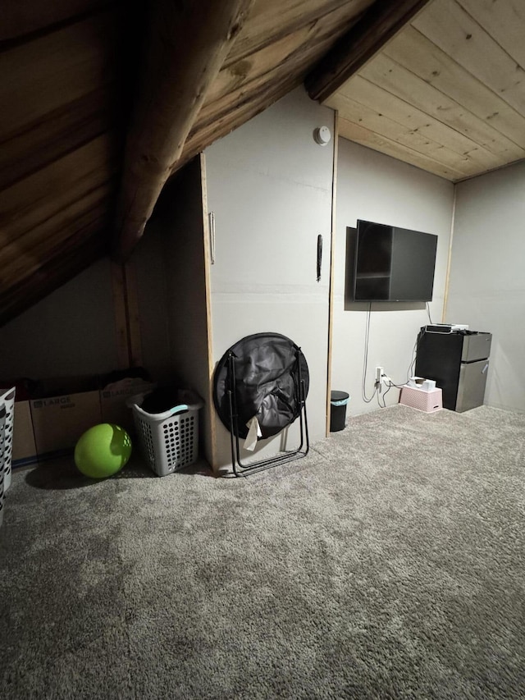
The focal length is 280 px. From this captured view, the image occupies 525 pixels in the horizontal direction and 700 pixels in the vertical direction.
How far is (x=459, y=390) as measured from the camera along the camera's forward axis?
2824 mm

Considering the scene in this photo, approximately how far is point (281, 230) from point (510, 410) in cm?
311

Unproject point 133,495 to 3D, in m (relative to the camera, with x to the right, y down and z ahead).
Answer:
(-0.73, 0.83, 1.56)

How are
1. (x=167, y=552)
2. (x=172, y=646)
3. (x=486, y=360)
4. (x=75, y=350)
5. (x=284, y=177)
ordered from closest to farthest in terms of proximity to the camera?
(x=172, y=646), (x=167, y=552), (x=284, y=177), (x=75, y=350), (x=486, y=360)

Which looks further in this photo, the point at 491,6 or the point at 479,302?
the point at 479,302

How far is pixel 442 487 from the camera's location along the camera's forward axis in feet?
5.38

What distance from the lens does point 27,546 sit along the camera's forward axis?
1.23 m

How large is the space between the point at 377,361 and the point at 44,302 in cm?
310

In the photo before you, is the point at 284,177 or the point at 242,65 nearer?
the point at 242,65

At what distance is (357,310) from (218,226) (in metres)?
1.64

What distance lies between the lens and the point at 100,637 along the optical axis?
89 cm

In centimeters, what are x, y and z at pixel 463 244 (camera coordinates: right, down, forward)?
(231, -121, 316)

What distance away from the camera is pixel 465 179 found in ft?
10.2

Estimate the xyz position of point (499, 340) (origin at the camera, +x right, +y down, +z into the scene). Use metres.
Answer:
(2.57, -0.11, 2.97)

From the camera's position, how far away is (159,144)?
0.76 m

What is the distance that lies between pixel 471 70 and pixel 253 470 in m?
2.71

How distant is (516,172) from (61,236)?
399cm

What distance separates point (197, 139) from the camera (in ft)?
4.29

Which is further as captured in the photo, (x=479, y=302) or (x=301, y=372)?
(x=479, y=302)

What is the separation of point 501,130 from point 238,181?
2253mm

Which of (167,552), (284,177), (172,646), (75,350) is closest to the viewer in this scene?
(172,646)

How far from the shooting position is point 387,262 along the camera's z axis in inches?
103

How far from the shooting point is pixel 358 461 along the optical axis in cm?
192
